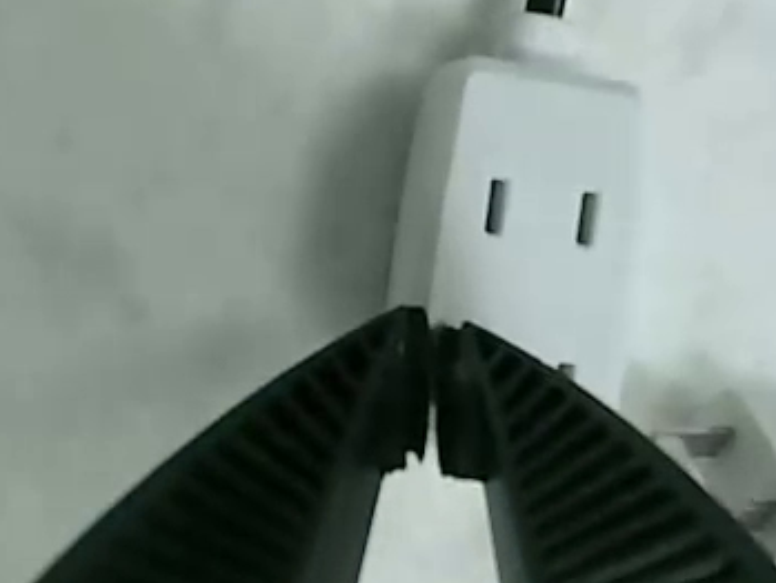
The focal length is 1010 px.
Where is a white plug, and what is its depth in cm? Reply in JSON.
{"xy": [516, 243], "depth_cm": 15.1}
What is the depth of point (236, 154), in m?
0.153
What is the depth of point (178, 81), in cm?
14.9
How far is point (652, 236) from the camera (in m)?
0.175
